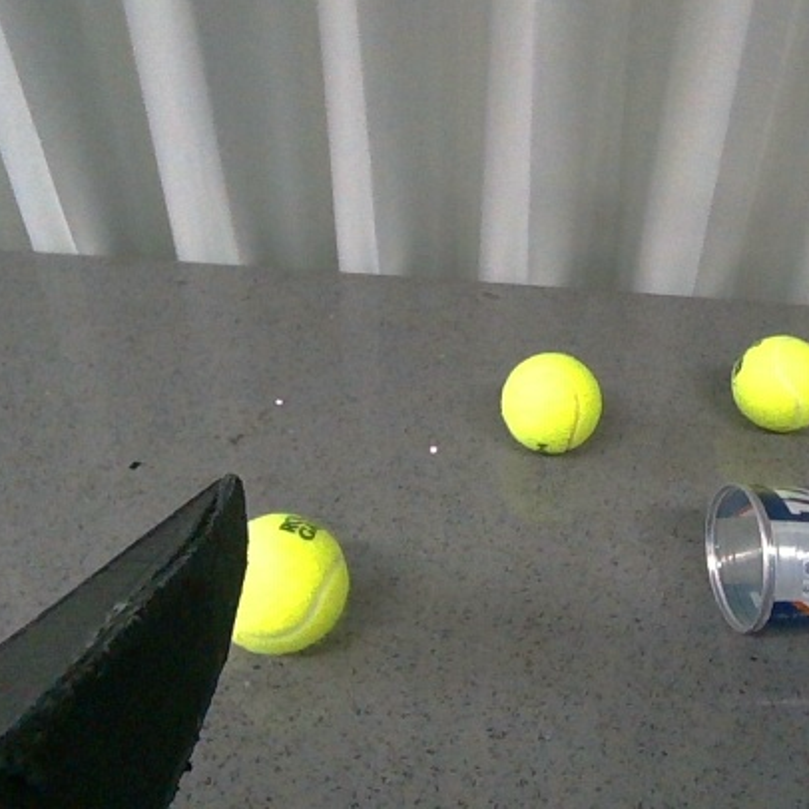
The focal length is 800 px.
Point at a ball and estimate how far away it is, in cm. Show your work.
Location: (552, 399)
Opposite edges: (550, 353), (550, 453)
Size in the image = 453 - 353 = 100 px
Physical size ≈ 6.5 cm
Distance from the camera = focal length × physical size / size in the image = 800 × 6.5 / 100 = 52.0 cm
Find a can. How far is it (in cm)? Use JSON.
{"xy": [800, 554], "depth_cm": 39.2}
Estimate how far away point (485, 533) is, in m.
0.475
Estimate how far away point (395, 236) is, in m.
0.739
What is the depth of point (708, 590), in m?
0.445
